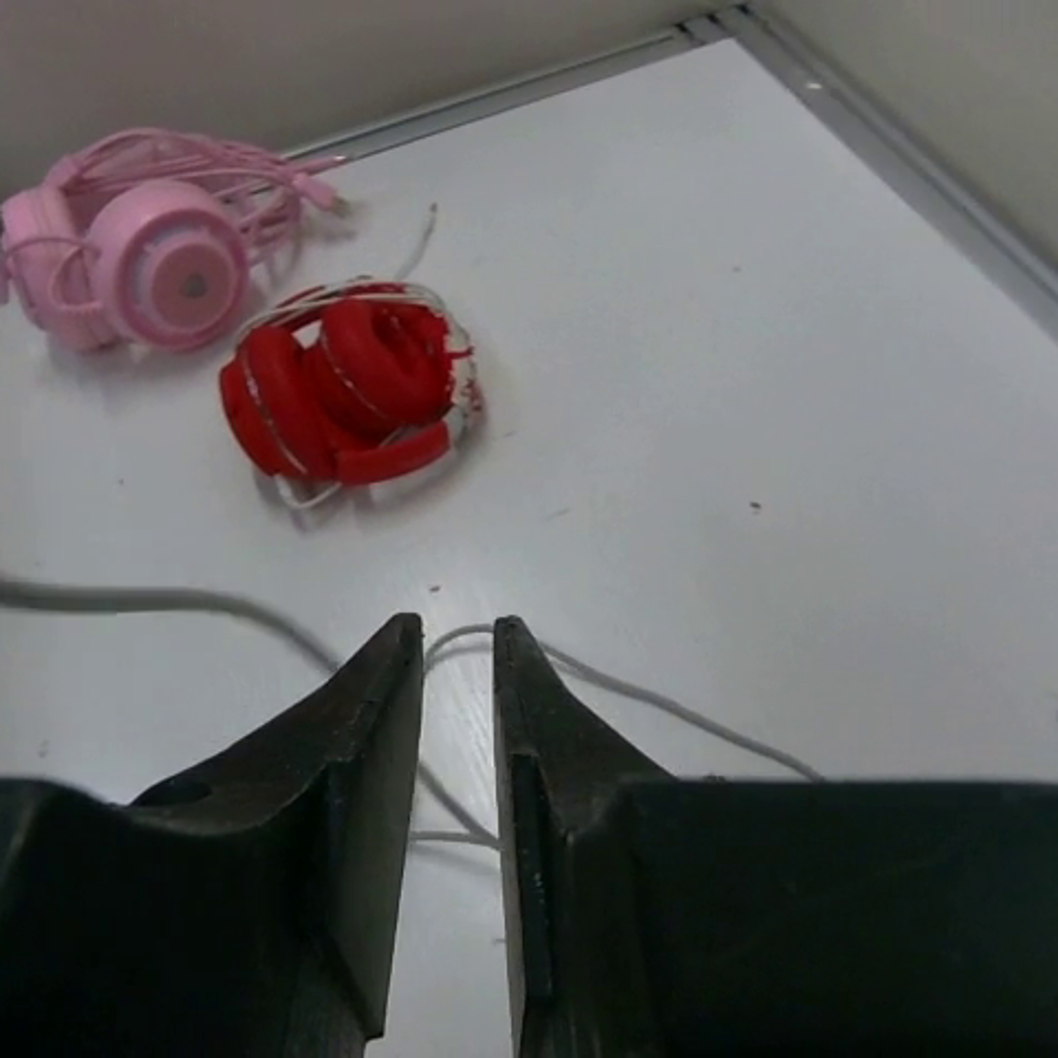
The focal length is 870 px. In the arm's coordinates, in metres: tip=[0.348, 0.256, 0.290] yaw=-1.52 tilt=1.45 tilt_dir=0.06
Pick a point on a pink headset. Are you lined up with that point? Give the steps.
Pink headset: at (142, 239)
Where the gripper would land if it went straight down: (537, 910)
Error right in the picture ~ -0.219 m
Error up in the picture ~ 0.351 m
Picture right, in the arm's axes = (cos(yaw), sin(yaw)) = (cos(-1.52), sin(-1.52)) = (0.051, -0.999)
Picture up, in the arm's axes = (-sin(yaw), cos(yaw)) = (0.999, 0.051)
Move = error right * picture right + error up * picture up = -0.219 * (0.051, -0.999) + 0.351 * (0.999, 0.051) = (0.339, 0.237) m
Target = tip + move = (0.348, 0.256) + (0.339, 0.237) = (0.687, 0.493) m
Length of the move = sqrt(0.339**2 + 0.237**2) = 0.414 m
Lined up (within 0.02 m)? 0.414 >= 0.02, so no
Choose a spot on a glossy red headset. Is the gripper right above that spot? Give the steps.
Glossy red headset: at (342, 393)
Where the gripper would land if it went straight down: (537, 910)
Error right in the picture ~ -0.096 m
Error up in the picture ~ 0.250 m
Picture right, in the arm's axes = (cos(yaw), sin(yaw)) = (cos(-1.52), sin(-1.52)) = (0.051, -0.999)
Picture up, in the arm's axes = (-sin(yaw), cos(yaw)) = (0.999, 0.051)
Move = error right * picture right + error up * picture up = -0.096 * (0.051, -0.999) + 0.250 * (0.999, 0.051) = (0.245, 0.109) m
Target = tip + move = (0.348, 0.256) + (0.245, 0.109) = (0.593, 0.365) m
Length of the move = sqrt(0.245**2 + 0.109**2) = 0.268 m
Lined up (within 0.02 m)? 0.268 >= 0.02, so no
